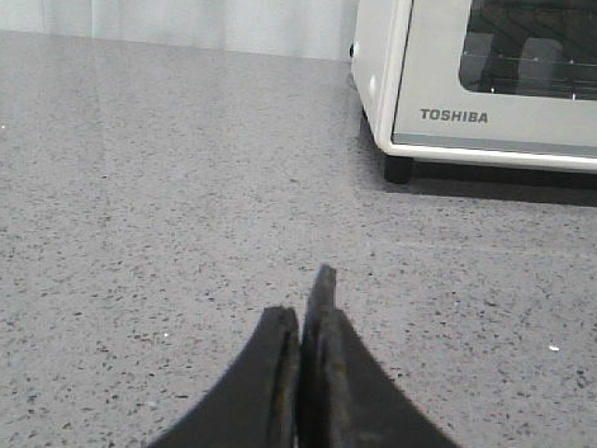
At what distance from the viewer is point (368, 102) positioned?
0.425 metres

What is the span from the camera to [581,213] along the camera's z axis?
383 mm

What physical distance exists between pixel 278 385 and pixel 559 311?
22.8 centimetres

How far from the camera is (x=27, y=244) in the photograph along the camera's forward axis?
12.03 inches

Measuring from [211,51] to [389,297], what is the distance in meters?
0.546

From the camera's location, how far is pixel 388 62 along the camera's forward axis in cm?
36.3

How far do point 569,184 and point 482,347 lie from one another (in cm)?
20.8

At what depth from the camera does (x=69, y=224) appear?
32.7 centimetres

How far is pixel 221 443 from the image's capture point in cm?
7.1

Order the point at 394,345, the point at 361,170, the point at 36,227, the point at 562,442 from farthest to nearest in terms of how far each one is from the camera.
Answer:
the point at 361,170, the point at 36,227, the point at 394,345, the point at 562,442

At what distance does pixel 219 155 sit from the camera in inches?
17.18

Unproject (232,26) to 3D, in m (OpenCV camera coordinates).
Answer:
(-0.079, -0.237, 0.743)

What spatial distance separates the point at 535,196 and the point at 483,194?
0.035 metres

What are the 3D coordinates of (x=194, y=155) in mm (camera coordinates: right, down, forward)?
(-72, -48, 433)

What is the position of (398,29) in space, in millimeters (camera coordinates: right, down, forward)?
(57, -110, 350)

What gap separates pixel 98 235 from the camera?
0.318 meters

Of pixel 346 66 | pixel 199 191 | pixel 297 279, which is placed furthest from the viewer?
pixel 346 66

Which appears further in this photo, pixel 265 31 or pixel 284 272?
pixel 265 31

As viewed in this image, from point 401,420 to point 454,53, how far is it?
0.312m

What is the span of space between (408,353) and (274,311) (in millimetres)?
141

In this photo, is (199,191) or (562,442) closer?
(562,442)

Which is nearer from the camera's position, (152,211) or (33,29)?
(152,211)

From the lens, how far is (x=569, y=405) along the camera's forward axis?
22.8 cm
